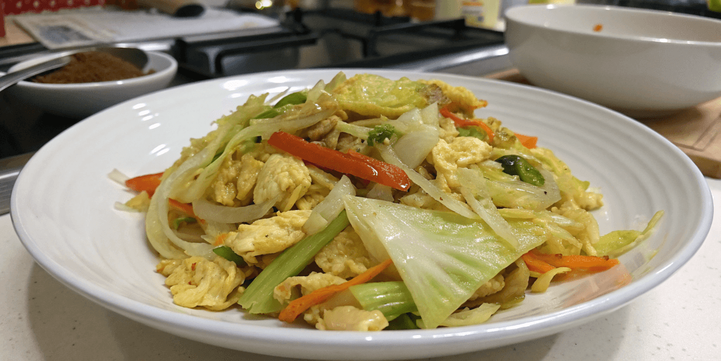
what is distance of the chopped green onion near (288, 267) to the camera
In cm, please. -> Somewhere near 19.2cm.
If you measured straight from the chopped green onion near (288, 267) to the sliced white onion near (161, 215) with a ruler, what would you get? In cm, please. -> Somewhere around 6.2cm.
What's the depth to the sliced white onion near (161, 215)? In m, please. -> 0.220m, roughly.
